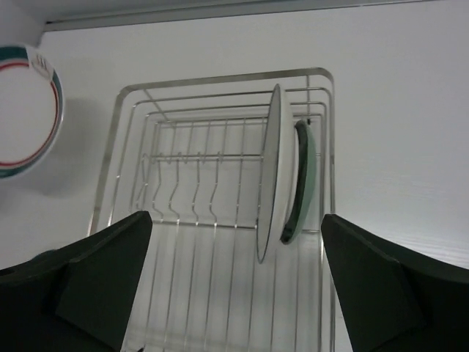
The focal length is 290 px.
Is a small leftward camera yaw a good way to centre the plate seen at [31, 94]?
yes

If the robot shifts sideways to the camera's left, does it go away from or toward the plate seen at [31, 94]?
toward

